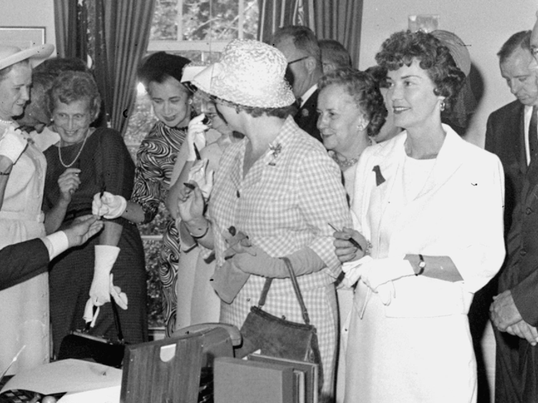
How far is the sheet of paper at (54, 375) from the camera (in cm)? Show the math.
Edge pixels: (5, 384), (121, 374)
Real size: about 29.6 cm
Size in pixels = sqrt((121 - 5)^2 + (384 - 374)^2) = 116 px
Focal length: about 910 px
Depth = focal length * real size / size in pixels = 910 * 29.6 / 116 = 232.2 cm
